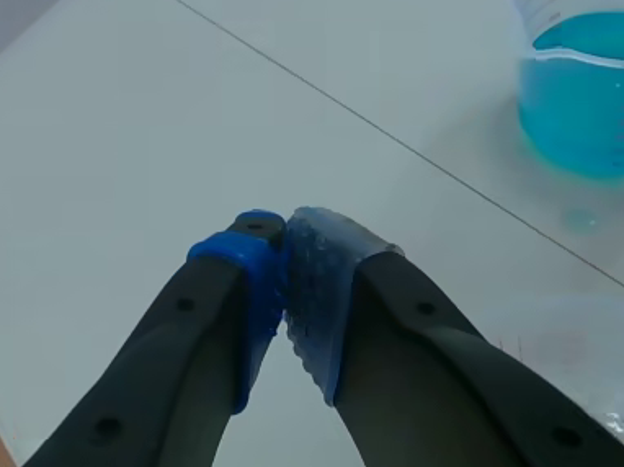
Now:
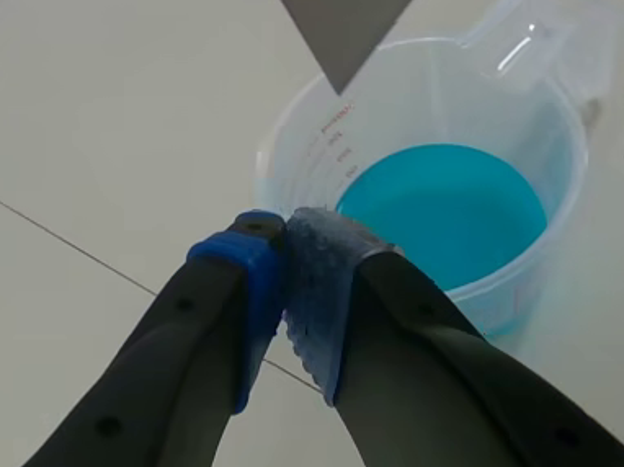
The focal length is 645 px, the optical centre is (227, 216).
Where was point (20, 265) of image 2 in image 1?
[214, 66]
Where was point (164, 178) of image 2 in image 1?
[360, 19]
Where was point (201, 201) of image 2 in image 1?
[393, 41]
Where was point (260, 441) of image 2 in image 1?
[414, 222]
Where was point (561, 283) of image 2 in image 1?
out of view
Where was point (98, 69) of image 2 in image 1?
out of view
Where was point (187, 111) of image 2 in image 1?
out of view
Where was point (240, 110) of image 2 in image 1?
out of view
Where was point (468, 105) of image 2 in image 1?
out of view
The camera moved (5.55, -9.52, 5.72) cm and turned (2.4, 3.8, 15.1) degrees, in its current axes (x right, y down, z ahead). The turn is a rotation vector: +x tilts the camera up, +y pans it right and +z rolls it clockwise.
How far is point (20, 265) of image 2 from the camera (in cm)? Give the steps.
In image 1: (214, 66)
Lens distortion: small
With the camera's turn undone = (214, 66) rotated by (-2.4, -3.8, -15.1) degrees = (137, 107)
Parallax in y = 107 - 265 = -158 px
Pixels from centre = 107 - 216 = -109 px
Depth = (focal length * move down - pixels from centre * move ahead) / parallax = (645 * (-9.52) - (-109) * 5.72) / (-158) = (-6140.4 - (-623.48)) / (-158) = -5516.92 / (-158) = 34.9 cm
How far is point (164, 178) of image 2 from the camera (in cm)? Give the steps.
In image 1: (360, 19)
Lens distortion: small
With the camera's turn undone = (360, 19) rotated by (-2.4, -3.8, -15.1) degrees = (264, 28)
Parallax in y = 28 - 178 = -150 px
Pixels from centre = 28 - 216 = -188 px
Depth = (focal length * move down - pixels from centre * move ahead) / parallax = (645 * (-9.52) - (-188) * 5.72) / (-150) = (-6140.4 - (-1075.36)) / (-150) = -5065.04 / (-150) = 33.8 cm
